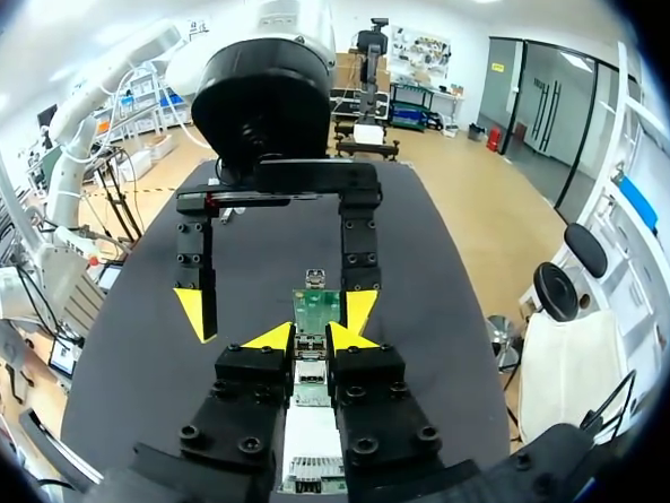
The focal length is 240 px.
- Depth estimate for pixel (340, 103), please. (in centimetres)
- Estimated at 300.2 cm.
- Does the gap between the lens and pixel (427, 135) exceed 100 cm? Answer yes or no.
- yes
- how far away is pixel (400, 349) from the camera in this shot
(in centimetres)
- Looks like 29.9 cm.
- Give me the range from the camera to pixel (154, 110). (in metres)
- I'd estimate 2.611 m.
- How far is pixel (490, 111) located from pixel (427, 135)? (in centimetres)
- Just about 174.5 cm.
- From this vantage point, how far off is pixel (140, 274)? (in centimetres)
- Approximately 34.2 cm.
